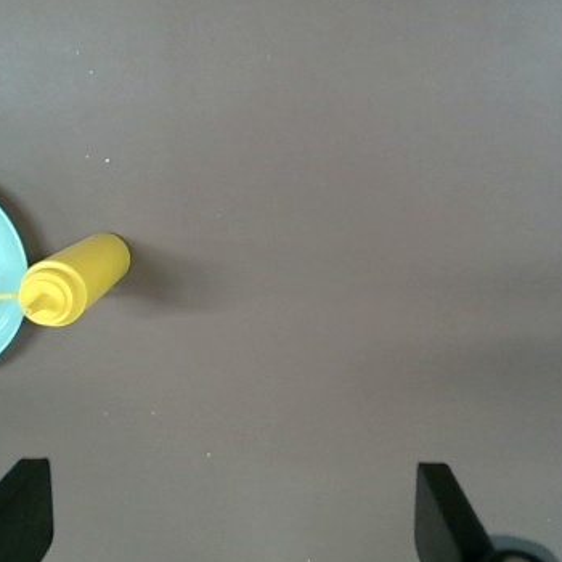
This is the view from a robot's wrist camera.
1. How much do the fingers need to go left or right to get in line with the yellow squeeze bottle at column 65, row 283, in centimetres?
It comes to 13.5 centimetres left.
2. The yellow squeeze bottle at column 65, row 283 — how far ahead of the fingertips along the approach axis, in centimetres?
26.3 centimetres from the fingertips.
